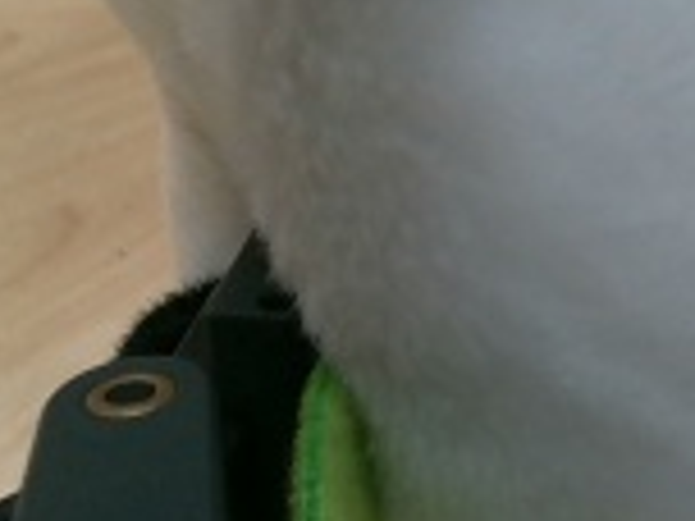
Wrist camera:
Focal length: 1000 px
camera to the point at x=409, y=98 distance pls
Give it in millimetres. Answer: roughly 62 mm
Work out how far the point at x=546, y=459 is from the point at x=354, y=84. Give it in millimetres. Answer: roughly 30 mm
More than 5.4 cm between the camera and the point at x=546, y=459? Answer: yes
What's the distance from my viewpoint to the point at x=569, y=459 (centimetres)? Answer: roughly 7.0 cm
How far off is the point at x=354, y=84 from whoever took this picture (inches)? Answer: roughly 2.6 in
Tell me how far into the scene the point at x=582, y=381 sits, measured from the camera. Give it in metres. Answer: roughly 0.066 m
